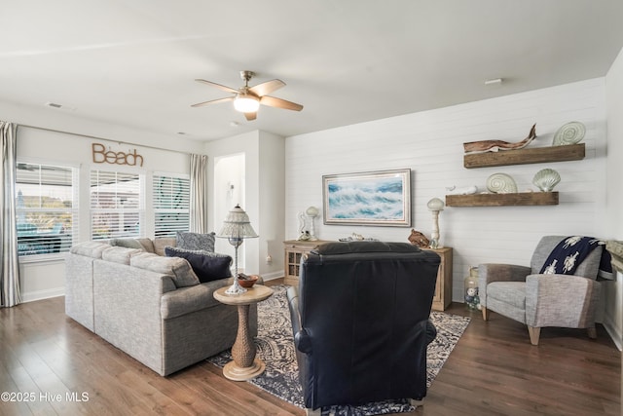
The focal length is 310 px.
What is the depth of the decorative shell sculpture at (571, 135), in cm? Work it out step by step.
Endpoints: (553, 135), (586, 131)
Physical size ≈ 35.7 cm
Apparent size = √((586 - 553)² + (135 - 131)²) = 33 px
Distance = focal length · physical size / apparent size = 310 · 35.7 / 33 = 335.4 cm
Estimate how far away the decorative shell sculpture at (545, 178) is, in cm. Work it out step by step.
Endpoints: (532, 180), (560, 180)
Physical size ≈ 32.2 cm
Apparent size = 560 - 532 = 28 px
Distance = focal length · physical size / apparent size = 310 · 32.2 / 28 = 356.5 cm
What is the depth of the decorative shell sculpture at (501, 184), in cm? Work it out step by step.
Endpoints: (485, 184), (516, 184)
Physical size ≈ 37.9 cm
Apparent size = 516 - 485 = 31 px
Distance = focal length · physical size / apparent size = 310 · 37.9 / 31 = 379.0 cm
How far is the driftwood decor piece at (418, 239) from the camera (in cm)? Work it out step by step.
Endpoints: (408, 235), (430, 245)
Physical size ≈ 32.3 cm
Apparent size = √((430 - 408)² + (245 - 235)²) = 24 px
Distance = focal length · physical size / apparent size = 310 · 32.3 / 24 = 417.2 cm
